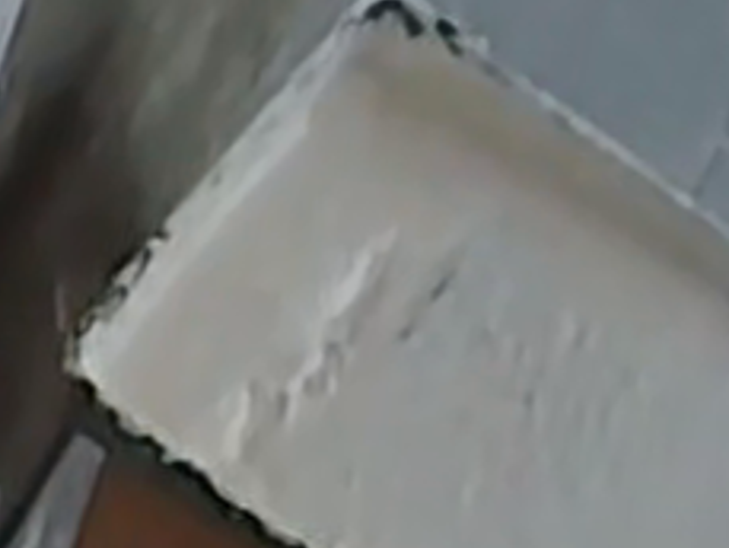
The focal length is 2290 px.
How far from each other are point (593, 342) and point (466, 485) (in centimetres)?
9.9

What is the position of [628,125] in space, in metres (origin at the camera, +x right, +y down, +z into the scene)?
(0.191, -0.108, 1.683)

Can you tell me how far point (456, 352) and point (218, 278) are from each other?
122 millimetres

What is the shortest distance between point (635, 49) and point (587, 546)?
0.717 m

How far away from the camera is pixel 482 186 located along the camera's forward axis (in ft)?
3.763

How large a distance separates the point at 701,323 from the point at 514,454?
116 millimetres

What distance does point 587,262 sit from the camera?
1137 millimetres

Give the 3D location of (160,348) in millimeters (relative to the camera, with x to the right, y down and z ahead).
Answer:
(-95, 35, 1064)

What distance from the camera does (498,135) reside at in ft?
3.787

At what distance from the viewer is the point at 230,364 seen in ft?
3.549

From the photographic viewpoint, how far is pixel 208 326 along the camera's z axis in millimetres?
1082

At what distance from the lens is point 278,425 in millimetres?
1082

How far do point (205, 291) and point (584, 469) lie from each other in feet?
0.646

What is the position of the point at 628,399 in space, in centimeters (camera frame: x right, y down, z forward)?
(12.6, 6.0, 110.8)

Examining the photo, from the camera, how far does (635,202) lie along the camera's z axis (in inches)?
45.32

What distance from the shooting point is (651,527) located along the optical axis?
1083mm

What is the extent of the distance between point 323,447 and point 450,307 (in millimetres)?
98

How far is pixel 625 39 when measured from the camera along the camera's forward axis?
1.717 m
